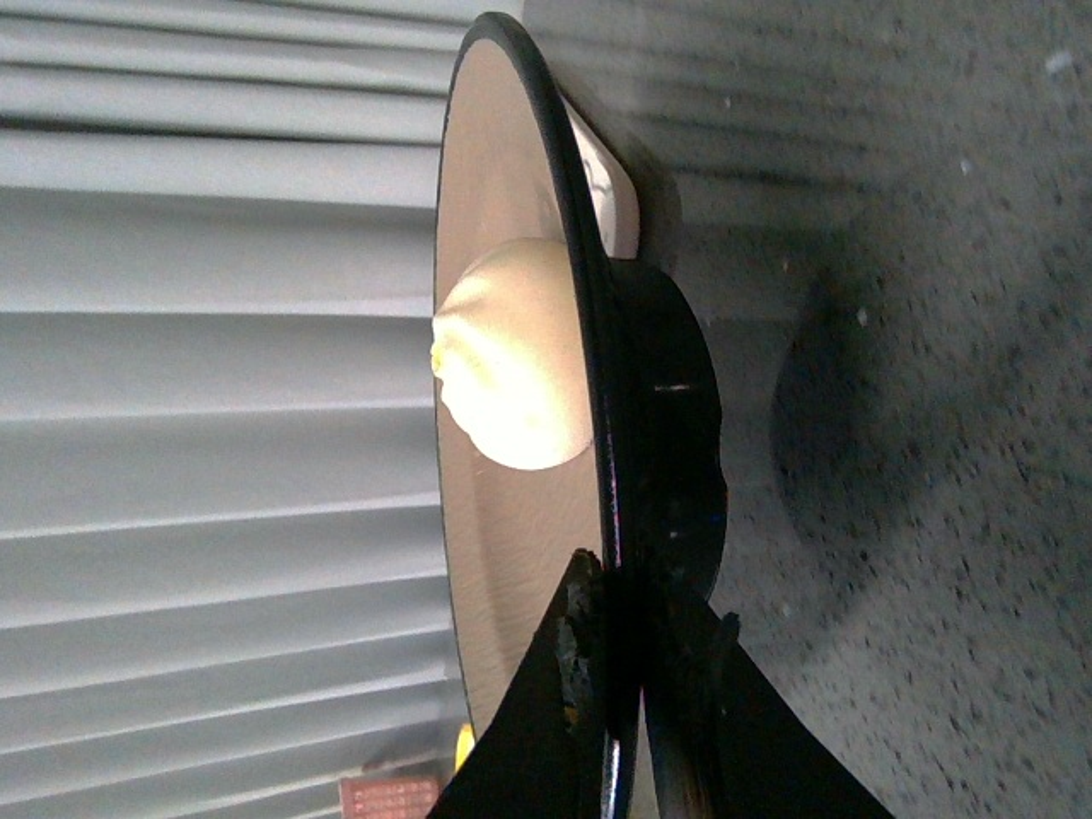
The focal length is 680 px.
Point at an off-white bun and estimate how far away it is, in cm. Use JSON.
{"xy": [505, 325], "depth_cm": 15.1}
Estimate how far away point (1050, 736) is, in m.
0.128
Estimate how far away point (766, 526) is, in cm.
22.0
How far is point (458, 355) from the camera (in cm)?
15.8
